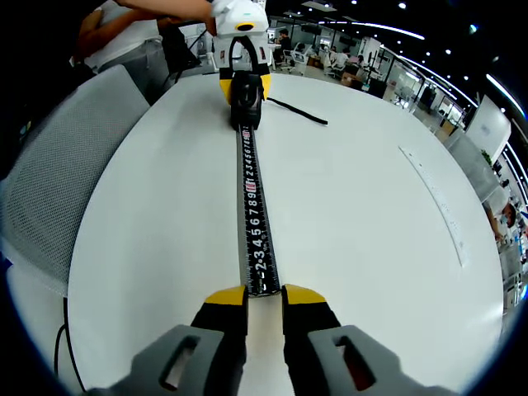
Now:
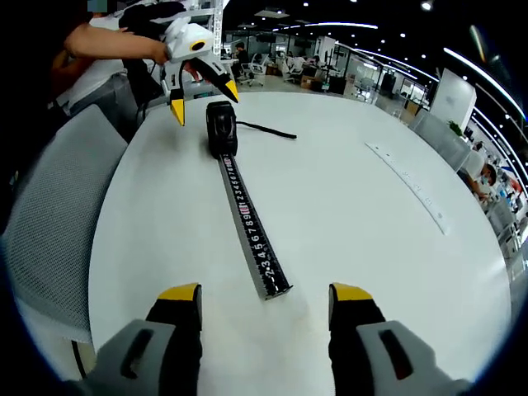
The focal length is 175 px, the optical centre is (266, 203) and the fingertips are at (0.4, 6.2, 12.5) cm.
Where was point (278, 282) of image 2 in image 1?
[267, 280]
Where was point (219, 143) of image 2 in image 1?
[240, 113]
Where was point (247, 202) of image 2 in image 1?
[256, 179]
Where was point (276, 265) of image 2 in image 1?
[271, 258]
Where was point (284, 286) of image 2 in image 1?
[273, 287]
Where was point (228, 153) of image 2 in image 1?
[248, 125]
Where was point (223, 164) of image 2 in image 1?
[241, 136]
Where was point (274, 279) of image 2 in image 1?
[264, 275]
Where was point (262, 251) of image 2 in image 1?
[259, 238]
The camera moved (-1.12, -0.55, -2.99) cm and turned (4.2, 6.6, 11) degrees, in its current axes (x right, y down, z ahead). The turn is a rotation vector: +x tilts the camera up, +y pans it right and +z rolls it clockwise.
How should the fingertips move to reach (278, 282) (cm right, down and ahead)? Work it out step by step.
In image 1: (267, 280)
Lens distortion: small
Without the rotation = (267, 280) rotated by (-4.2, -6.6, -11) degrees = (263, 296)
Disparity in x = 263 - 278 = -15 px
Pixels from centre = 263 - 266 = -3 px
Depth = (focal length × move right - pixels from centre × move ahead) / disparity = (175 × (-1.12) - (-3) × (-2.99)) / (-15) = (-196 - 8.97) / (-15) = -204.97 / (-15) = 13.7 cm
Right of the camera ≈ 1.0 cm
Down from the camera ≈ 6.7 cm
Offset = (right, down, depth) - fingertips = (1.0, 6.7, 13.7) - (0.4, 6.2, 12.5) = (0.6, 0.5, 1.2) cm
Between the fingers? maybe
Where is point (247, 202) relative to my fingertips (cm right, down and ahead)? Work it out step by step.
In image 1: (256, 179)
Lens distortion: small
Without the rotation = (256, 179) rotated by (-4.2, -6.6, -11) degrees = (233, 196)
Disparity in x = 233 - 247 = -14 px
Pixels from centre = 233 - 266 = -33 px
Depth = (focal length × move right - pixels from centre × move ahead) / disparity = (175 × (-1.12) - (-33) × (-2.99)) / (-14) = (-196 - 98.67) / (-14) = -294.67 / (-14) = 21.0 cm
Right of the camera = (x - centre x) × depth / focal length = (247 - 266) × 21.0 / 175 = -2.3 cm
Down from the camera = (y - centre y) × depth / focal length = (202 - 203) × 21.0 / 175 = -0.1 cm
Offset = (right, down, depth) - fingertips = (-2.3, -0.1, 21.0) - (0.4, 6.2, 12.5) = (-2.7, -6.3, 8.5) cm
Between the fingers? no
